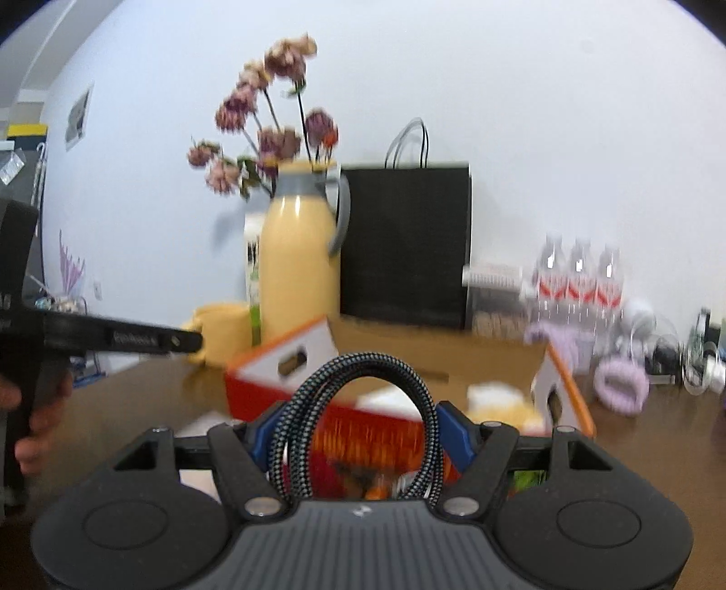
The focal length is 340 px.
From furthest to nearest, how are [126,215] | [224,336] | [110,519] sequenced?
1. [126,215]
2. [224,336]
3. [110,519]

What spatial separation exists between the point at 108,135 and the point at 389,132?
1381mm

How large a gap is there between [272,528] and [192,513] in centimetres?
1.6

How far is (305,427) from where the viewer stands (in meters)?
0.110

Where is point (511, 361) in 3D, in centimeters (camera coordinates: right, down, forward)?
(20.0, 4.7, 42.7)

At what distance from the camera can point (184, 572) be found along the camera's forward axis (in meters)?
0.035

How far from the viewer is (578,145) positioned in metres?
0.505

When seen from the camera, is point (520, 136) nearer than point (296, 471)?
No

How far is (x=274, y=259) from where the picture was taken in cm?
51.6

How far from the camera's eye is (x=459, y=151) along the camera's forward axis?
1.989 feet

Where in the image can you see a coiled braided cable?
(363, 363)

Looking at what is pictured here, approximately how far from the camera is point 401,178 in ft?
1.870

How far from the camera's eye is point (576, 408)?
25.1 centimetres

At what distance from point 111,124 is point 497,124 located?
159.7cm

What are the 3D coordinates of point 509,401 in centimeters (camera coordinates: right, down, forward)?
(13.9, 7.1, 29.6)

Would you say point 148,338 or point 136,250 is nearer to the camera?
point 148,338

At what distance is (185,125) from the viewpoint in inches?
33.45

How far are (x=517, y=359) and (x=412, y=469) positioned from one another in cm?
24.7
